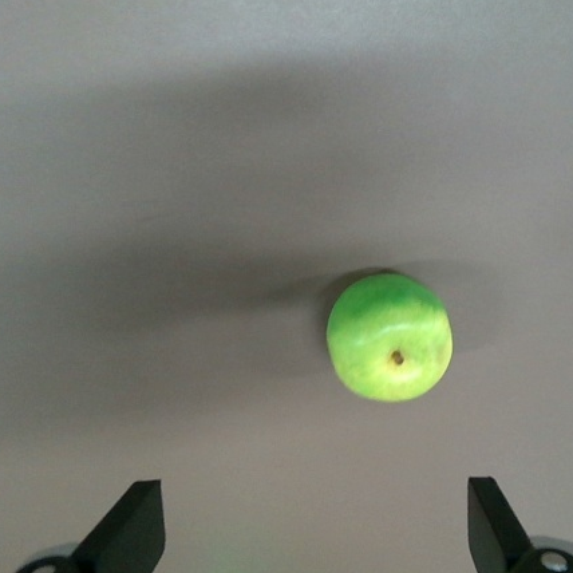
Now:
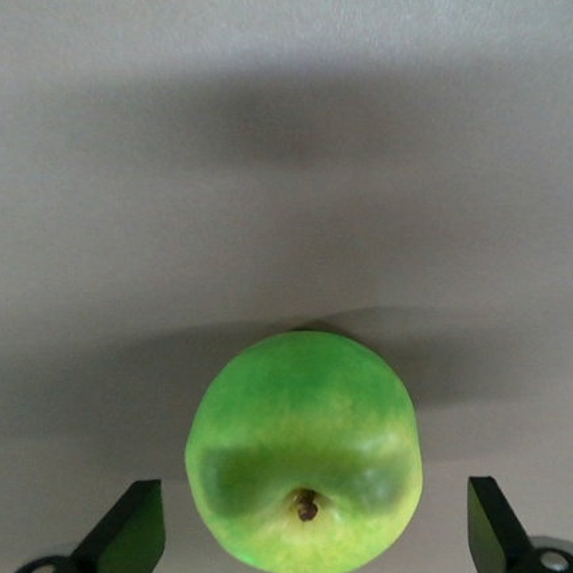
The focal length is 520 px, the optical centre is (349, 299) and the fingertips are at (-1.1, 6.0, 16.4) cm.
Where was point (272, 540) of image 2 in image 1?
[380, 377]
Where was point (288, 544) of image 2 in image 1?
[388, 379]
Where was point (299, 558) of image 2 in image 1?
[394, 387]
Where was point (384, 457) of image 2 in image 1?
[435, 332]
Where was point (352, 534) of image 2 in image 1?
[421, 371]
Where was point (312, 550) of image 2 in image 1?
[401, 382]
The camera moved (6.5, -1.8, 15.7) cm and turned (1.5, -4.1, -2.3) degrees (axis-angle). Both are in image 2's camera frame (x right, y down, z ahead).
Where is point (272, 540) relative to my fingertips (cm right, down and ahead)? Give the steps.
Same point in image 1: (380, 377)
Lens distortion: small
Corrected for the turn = (380, 377) rotated by (-1.5, 4.1, 2.3) degrees = (414, 393)
Shift in y = 393 - 540 = -147 px
Pixels from centre = 393 - 299 = 94 px
Depth = (focal length * move down - pixels from centre * move ahead) / shift = (520 * (-1.8) - 94 * 15.7) / (-147) = (-936 - 1475.8) / (-147) = -2411.8 / (-147) = 16.4 cm
Right of the camera = (x - centre x) * depth / focal length = (272 - 349) * 16.4 / 520 = -2.4 cm
Down from the camera = (y - centre y) * depth / focal length = (540 - 299) * 16.4 / 520 = 7.6 cm
From the fingertips = (right, down, depth) - fingertips = (-2.4, 7.6, 16.4) - (-1.1, 6.0, 16.4) = (-1.3, 1.6, 0.0) cm
Would the fingertips close on that exact spot? maybe
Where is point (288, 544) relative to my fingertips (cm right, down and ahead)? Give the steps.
Same point in image 1: (388, 379)
Lens distortion: small
Corrected for the turn = (388, 379) rotated by (-1.5, 4.1, 2.3) degrees = (422, 396)
Shift in y = 396 - 544 = -148 px
Pixels from centre = 396 - 299 = 97 px
Depth = (focal length * move down - pixels from centre * move ahead) / shift = (520 * (-1.8) - 97 * 15.7) / (-148) = (-936 - 1522.9) / (-148) = -2458.9 / (-148) = 16.6 cm
Right of the camera = (x - centre x) * depth / focal length = (288 - 349) * 16.6 / 520 = -1.9 cm
Down from the camera = (y - centre y) * depth / focal length = (544 - 299) * 16.6 / 520 = 7.8 cm
From the fingertips = (right, down, depth) - fingertips = (-1.9, 7.8, 16.6) - (-1.1, 6.0, 16.4) = (-0.8, 1.8, 0.2) cm
Would the fingertips close on that exact spot? no
